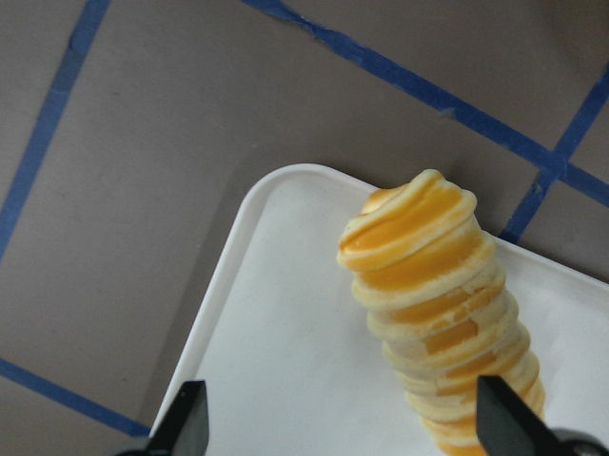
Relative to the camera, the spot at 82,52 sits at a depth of 21.5 cm.
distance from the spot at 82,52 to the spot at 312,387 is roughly 21.0 cm
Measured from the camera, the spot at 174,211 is 23.0 cm away.
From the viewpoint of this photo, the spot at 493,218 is 22.9 cm away.
